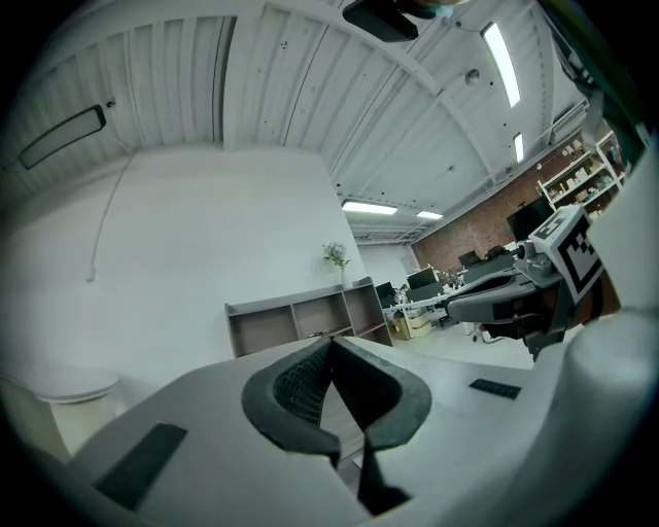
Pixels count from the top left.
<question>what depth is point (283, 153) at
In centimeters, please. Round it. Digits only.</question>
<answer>143</answer>
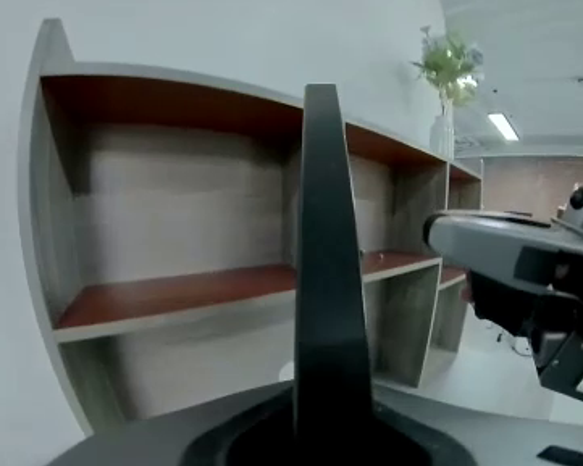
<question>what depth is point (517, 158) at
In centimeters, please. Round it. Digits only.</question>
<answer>415</answer>
